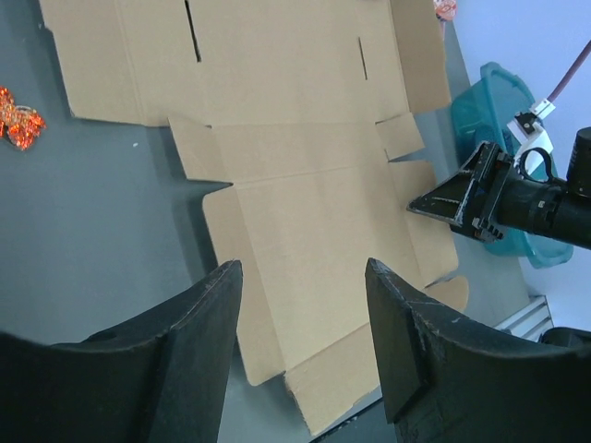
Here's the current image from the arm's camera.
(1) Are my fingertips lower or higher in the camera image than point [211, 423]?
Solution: higher
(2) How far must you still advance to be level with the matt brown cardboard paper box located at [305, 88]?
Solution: 12.7 inches
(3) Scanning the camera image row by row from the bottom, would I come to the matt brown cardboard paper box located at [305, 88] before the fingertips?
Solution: no
